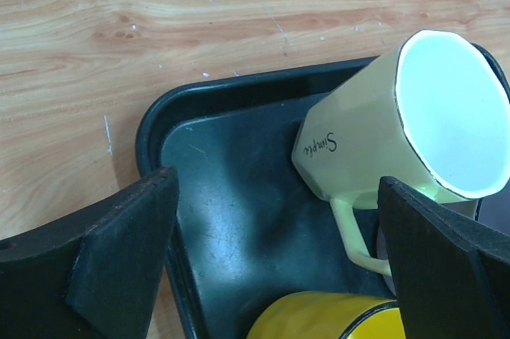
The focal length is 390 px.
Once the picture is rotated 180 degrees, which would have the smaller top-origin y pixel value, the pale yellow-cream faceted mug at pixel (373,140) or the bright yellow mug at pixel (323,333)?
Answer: The bright yellow mug
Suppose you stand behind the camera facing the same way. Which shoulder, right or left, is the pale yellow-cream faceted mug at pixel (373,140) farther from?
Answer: Left
